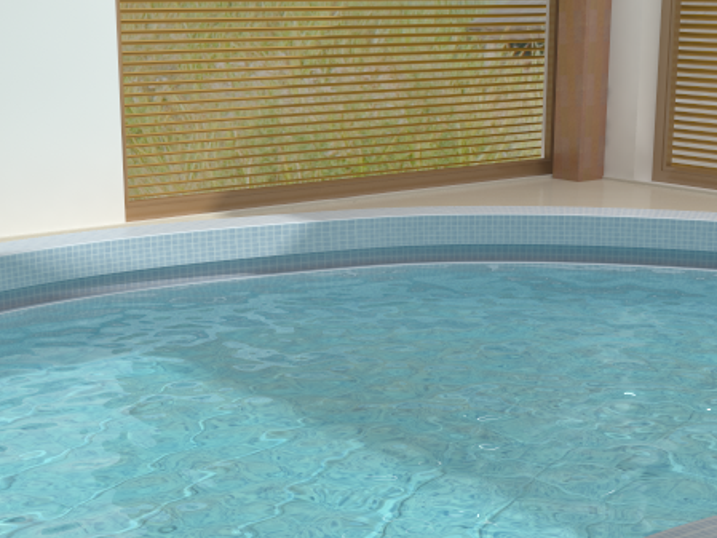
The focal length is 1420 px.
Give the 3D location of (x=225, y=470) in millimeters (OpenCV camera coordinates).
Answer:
(-515, 782, 5463)

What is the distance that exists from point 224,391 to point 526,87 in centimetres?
1081

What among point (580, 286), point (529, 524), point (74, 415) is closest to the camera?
point (529, 524)

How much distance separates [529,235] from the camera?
31.3 ft

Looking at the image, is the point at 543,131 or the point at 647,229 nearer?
the point at 647,229

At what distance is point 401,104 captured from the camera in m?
16.8

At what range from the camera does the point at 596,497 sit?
16.9 feet

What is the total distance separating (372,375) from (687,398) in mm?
1485

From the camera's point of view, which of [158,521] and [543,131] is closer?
[158,521]

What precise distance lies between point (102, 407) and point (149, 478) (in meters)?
0.99

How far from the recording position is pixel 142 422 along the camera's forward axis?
19.9ft

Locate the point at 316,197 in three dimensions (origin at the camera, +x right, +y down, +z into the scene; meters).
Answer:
(-0.31, -0.53, 10.62)

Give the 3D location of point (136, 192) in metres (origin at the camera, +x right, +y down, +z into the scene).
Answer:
(-2.66, -0.91, 17.18)

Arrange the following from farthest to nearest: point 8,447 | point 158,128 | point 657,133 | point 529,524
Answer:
point 158,128, point 657,133, point 8,447, point 529,524

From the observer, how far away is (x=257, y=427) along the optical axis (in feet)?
19.7

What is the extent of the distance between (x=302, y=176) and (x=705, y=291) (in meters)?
8.86

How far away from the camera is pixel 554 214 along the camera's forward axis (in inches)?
374

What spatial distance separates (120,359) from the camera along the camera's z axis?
7097 millimetres

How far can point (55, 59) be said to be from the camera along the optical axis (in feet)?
29.5

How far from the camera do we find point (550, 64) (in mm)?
11986

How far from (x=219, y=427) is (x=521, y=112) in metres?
11.3

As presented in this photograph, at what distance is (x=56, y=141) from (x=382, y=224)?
84.8 inches

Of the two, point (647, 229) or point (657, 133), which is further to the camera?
point (657, 133)
